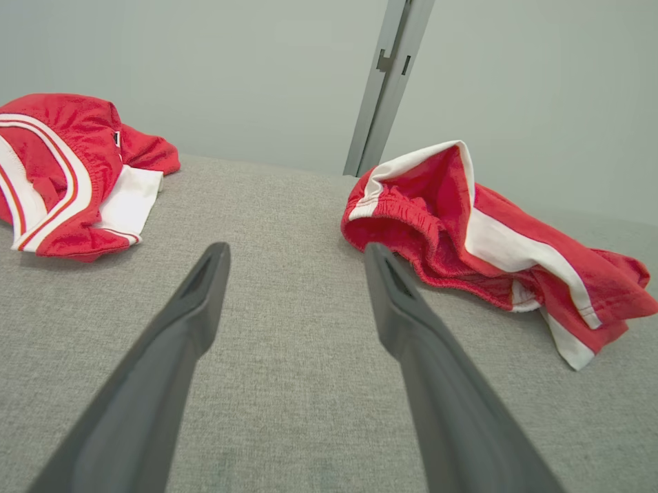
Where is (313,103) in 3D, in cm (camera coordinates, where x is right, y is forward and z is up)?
(-3.1, 66.5, 28.6)

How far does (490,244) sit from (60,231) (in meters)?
0.31

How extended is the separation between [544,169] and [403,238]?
738mm

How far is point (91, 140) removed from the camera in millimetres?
281

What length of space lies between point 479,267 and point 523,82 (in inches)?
24.50

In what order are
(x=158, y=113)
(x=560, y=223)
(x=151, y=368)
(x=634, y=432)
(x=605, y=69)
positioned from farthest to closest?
1. (x=605, y=69)
2. (x=158, y=113)
3. (x=560, y=223)
4. (x=634, y=432)
5. (x=151, y=368)

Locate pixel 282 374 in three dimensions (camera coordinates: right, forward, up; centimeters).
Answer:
(-2.7, 19.7, -7.5)

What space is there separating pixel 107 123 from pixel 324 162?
0.50 meters

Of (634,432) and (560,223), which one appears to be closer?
(634,432)

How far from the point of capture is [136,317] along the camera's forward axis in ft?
0.65

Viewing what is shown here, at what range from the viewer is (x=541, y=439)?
0.685 ft

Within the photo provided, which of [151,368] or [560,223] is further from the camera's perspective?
[560,223]

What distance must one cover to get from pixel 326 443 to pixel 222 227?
18.7cm

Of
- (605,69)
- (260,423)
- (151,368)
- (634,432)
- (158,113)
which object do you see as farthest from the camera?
(605,69)

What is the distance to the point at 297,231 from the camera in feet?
1.01

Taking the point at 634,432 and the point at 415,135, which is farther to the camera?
the point at 415,135

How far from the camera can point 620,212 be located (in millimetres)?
954

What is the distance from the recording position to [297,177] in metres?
0.42

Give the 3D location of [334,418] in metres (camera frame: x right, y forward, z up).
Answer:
(0.003, 0.186, -0.094)

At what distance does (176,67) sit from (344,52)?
31.6 centimetres

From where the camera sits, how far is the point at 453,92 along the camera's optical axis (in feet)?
2.29

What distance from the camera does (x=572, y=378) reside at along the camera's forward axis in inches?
9.78

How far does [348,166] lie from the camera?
0.76 m
